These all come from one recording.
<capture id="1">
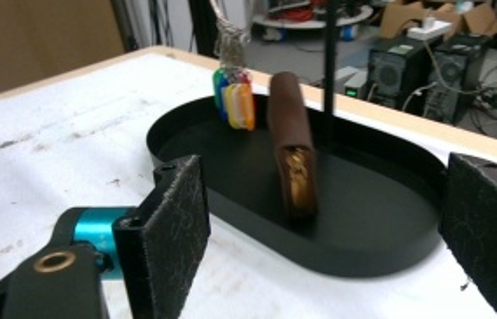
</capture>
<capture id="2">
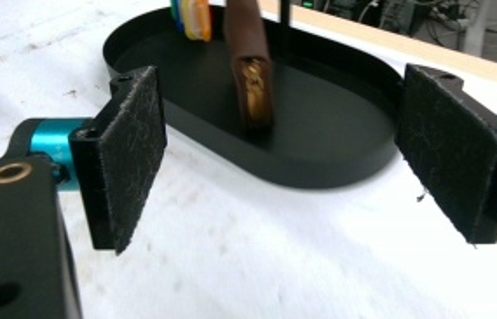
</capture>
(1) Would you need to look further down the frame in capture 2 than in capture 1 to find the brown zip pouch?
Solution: no
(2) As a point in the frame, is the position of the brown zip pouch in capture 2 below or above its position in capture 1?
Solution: above
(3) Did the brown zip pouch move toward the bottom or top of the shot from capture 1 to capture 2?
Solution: top
